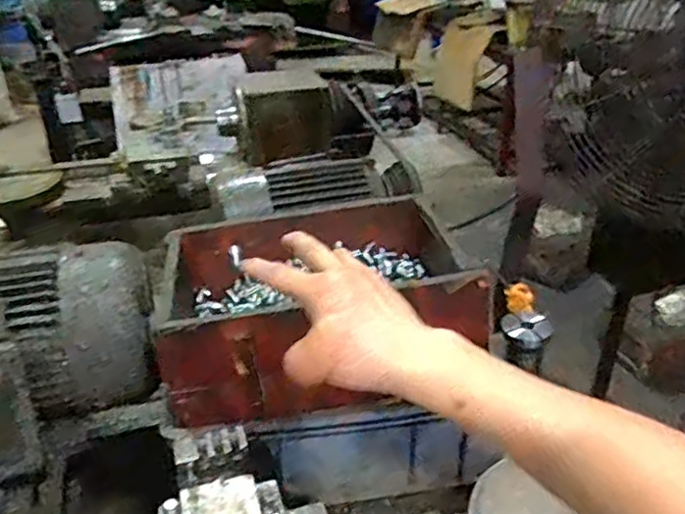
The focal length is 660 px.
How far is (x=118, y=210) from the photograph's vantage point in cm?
134.7

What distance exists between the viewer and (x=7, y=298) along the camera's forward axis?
69.2cm

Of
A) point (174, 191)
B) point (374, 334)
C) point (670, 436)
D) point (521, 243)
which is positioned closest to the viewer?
point (670, 436)

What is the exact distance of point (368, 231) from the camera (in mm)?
921

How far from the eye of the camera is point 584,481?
1.133 ft

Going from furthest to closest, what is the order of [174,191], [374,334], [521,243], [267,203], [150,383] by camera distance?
1. [521,243]
2. [174,191]
3. [267,203]
4. [150,383]
5. [374,334]

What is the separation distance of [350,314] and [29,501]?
46.8 centimetres

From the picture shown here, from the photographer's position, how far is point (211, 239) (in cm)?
86.9

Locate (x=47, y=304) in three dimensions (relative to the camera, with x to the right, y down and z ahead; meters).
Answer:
(-0.311, 0.050, 0.697)

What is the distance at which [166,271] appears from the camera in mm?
783

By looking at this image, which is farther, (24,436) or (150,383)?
(150,383)

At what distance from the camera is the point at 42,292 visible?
70.3 centimetres

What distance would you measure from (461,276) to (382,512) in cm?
30.5

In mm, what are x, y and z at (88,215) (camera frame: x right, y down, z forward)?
(-519, -85, 1352)

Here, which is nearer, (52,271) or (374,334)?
(374,334)

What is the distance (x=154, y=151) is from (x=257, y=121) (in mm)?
215

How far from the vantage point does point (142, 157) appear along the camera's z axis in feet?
4.23

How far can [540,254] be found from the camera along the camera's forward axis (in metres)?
2.68

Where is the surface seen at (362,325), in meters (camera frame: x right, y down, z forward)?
(0.013, 0.042, 0.412)

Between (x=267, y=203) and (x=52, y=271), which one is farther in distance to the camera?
(x=267, y=203)

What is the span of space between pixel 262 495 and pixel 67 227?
3.028 ft

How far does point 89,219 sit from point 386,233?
28.27 inches

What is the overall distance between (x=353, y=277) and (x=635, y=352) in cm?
195.5
